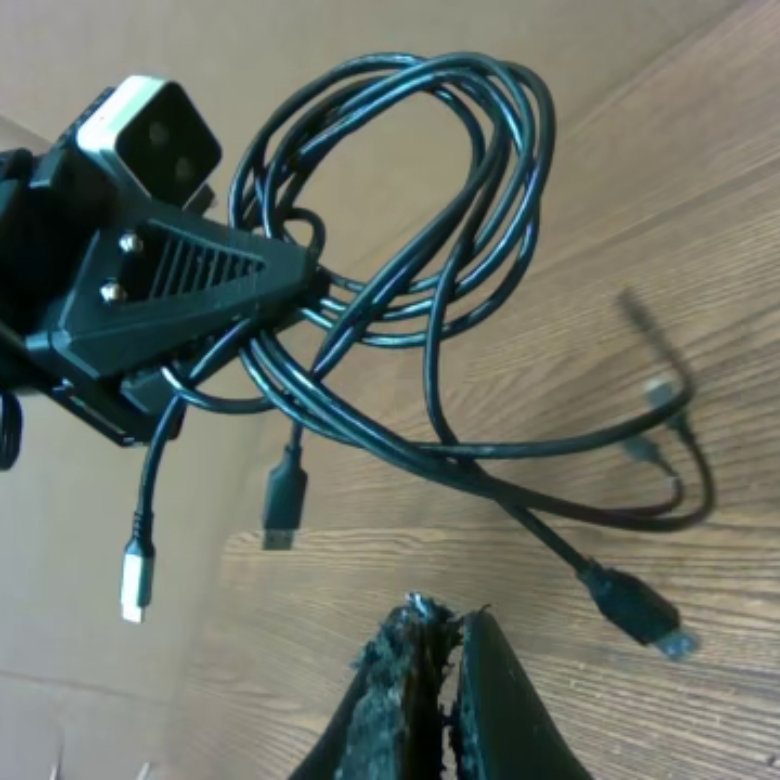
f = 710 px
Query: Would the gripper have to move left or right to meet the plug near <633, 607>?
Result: right
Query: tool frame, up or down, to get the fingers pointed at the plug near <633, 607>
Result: down
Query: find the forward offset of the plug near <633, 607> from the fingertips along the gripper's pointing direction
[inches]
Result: ~8.6 inches
